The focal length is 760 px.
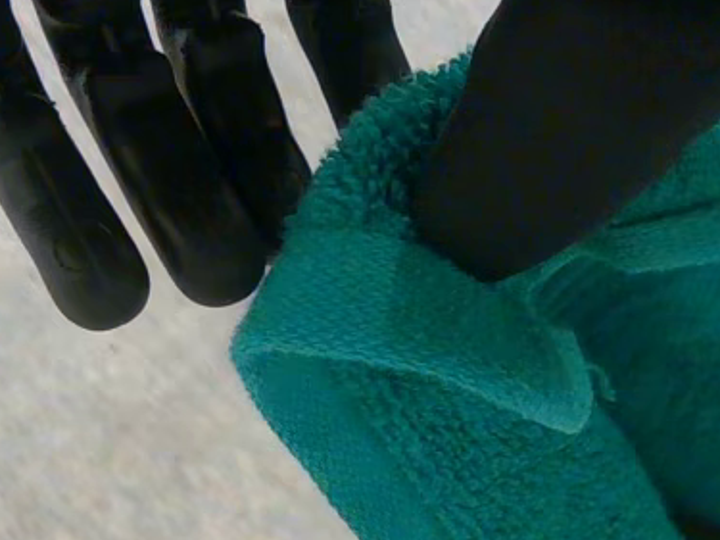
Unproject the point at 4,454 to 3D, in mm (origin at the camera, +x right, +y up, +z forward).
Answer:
(-283, -147, 573)

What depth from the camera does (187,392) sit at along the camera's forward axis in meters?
0.624

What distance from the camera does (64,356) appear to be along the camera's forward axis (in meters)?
0.600

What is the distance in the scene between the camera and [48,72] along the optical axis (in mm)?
639

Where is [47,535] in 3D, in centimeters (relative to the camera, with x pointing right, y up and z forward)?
(-24.9, -21.1, 57.1)

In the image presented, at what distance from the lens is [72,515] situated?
579 mm

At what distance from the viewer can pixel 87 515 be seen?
0.583 metres

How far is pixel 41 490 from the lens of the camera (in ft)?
1.890

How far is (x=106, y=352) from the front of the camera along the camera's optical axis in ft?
2.005

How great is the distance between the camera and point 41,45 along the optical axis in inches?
25.17

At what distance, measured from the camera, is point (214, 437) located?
623 mm
